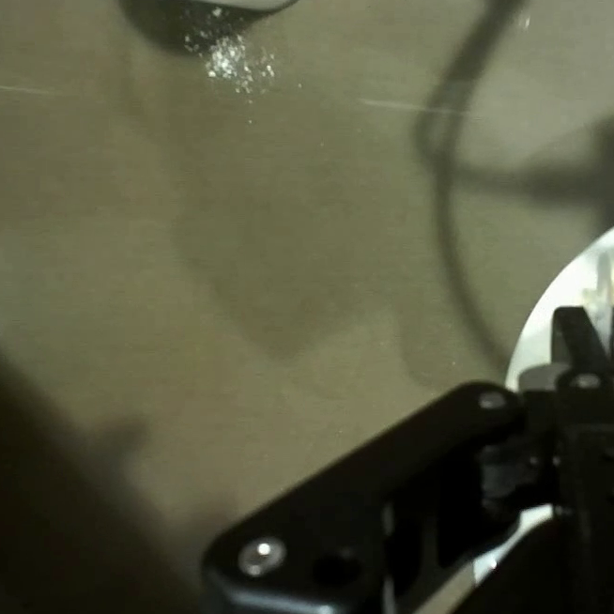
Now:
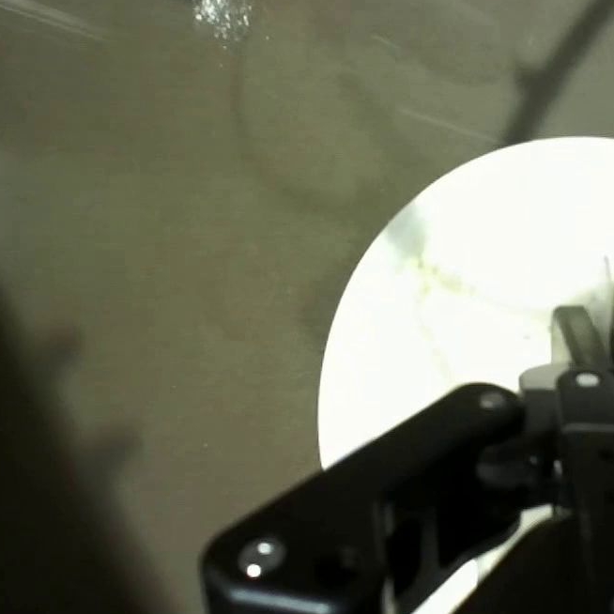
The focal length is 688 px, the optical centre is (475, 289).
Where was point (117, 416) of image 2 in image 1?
[204, 492]
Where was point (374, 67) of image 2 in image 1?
[432, 101]
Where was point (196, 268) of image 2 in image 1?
[264, 332]
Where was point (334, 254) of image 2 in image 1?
[423, 297]
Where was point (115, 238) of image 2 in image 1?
[160, 315]
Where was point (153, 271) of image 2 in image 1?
[214, 342]
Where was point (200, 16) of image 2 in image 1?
[213, 72]
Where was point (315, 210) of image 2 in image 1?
[393, 256]
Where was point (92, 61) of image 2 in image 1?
[90, 134]
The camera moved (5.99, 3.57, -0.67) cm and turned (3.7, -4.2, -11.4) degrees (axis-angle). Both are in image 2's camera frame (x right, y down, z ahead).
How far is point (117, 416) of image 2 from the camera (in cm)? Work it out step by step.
In image 1: (204, 492)
Lens distortion: small
Without the rotation = (204, 492) rotated by (-3.7, 4.2, 11.4) degrees = (218, 482)
Disparity in x = 218 - 117 = 101 px
Pixels from centre = 218 - 475 = -257 px
Depth = (focal length · move right - pixels from centre · move ahead) / disparity = (688 · 5.99 - (-257) · (-0.67)) / 101 = (4121.12 - 172.19) / 101 = 3948.93 / 101 = 39.1 cm
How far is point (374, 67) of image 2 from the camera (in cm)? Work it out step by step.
In image 1: (432, 101)
Lens distortion: small
Without the rotation = (432, 101) rotated by (-3.7, 4.2, 11.4) degrees = (515, 148)
Disparity in x = 515 - 374 = 141 px
Pixels from centre = 515 - 475 = 40 px
Depth = (focal length · move right - pixels from centre · move ahead) / disparity = (688 · 5.99 - 40 · (-0.67)) / 141 = (4121.12 - (-26.8)) / 141 = 4147.92 / 141 = 29.4 cm
